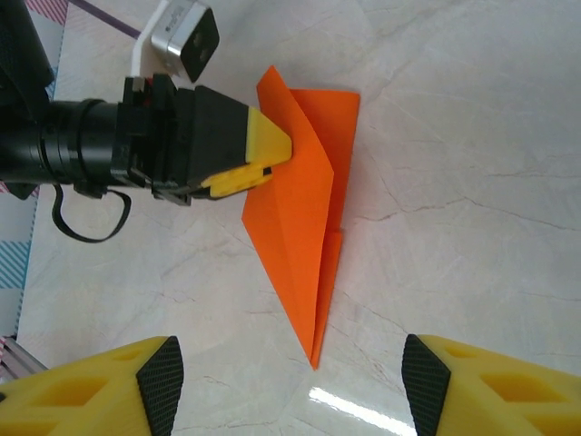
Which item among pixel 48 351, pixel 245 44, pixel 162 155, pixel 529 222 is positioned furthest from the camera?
pixel 48 351

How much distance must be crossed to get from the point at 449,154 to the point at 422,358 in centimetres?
15.3

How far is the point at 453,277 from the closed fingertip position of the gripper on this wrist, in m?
0.14

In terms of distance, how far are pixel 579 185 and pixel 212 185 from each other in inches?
7.85

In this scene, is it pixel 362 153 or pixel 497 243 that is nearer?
pixel 497 243

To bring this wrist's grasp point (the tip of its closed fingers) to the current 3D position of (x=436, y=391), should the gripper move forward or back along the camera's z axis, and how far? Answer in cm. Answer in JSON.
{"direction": "back", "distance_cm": 1.8}

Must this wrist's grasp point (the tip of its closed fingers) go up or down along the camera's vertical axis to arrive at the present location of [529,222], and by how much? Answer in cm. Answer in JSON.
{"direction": "up", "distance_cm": 3.4}

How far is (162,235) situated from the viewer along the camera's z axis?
1.225 ft

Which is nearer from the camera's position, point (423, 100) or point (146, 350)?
point (146, 350)

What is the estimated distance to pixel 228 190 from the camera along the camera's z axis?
0.25 m

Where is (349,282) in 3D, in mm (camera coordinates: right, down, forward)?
(41, 41, 232)

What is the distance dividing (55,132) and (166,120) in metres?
0.07

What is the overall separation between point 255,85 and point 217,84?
55 millimetres

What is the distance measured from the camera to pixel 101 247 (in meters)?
0.46

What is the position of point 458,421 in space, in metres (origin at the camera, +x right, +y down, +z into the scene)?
(0.032, 0.037, 0.065)

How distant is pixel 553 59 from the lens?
0.581 feet

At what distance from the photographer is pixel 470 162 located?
0.20 meters

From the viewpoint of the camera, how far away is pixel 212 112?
0.697 ft

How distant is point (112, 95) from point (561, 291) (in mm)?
539

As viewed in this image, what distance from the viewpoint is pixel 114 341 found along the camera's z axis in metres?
0.41

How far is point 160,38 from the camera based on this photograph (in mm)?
228

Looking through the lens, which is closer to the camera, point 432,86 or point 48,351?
point 432,86

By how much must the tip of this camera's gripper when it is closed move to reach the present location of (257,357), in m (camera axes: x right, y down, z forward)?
(-0.024, 0.071, 0.181)

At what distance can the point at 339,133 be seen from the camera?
0.25 metres

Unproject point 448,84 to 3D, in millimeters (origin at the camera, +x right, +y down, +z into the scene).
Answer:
(95, -79, 208)

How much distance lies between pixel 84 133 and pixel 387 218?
0.625 ft

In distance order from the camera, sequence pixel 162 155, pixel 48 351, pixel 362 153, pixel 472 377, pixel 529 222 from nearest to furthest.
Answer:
pixel 472 377 → pixel 529 222 → pixel 162 155 → pixel 362 153 → pixel 48 351
